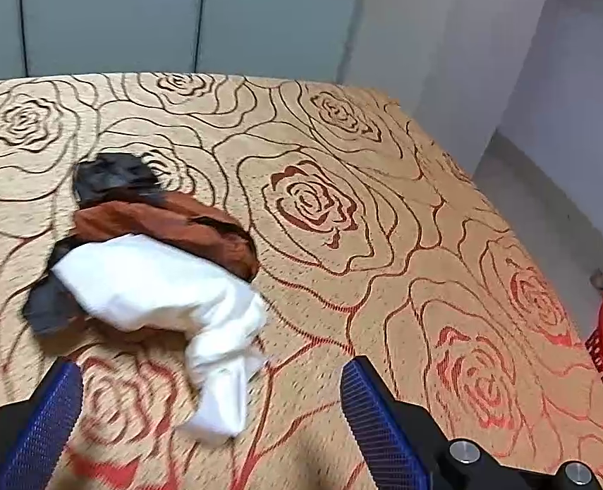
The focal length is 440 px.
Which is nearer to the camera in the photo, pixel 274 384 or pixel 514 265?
pixel 274 384

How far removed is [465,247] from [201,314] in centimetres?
20.0

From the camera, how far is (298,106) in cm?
36.8

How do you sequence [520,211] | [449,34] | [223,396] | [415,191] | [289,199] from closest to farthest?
1. [223,396]
2. [289,199]
3. [415,191]
4. [449,34]
5. [520,211]

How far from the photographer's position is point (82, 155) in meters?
0.25

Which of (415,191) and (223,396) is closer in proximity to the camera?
(223,396)

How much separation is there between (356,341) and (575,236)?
2.05 m

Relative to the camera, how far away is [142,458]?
0.446ft

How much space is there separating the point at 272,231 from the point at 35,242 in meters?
0.13

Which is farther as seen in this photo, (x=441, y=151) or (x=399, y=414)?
(x=441, y=151)

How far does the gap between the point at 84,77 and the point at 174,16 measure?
21.69 inches

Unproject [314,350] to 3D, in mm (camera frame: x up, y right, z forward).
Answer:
(-47, 7, 192)

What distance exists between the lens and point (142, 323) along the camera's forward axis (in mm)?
137

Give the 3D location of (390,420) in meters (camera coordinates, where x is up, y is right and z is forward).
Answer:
(-0.039, 0.021, 0.091)

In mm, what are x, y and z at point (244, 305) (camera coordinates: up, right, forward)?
(-22, -20, 154)

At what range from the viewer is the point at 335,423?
16.9 cm

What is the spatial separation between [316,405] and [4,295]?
0.15m

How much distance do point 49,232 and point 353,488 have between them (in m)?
0.19

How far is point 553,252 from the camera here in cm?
162.1

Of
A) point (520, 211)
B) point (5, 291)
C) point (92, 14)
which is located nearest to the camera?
point (5, 291)

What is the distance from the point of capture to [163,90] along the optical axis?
33.3 centimetres

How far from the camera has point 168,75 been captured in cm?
35.1

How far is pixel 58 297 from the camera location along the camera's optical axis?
146 mm
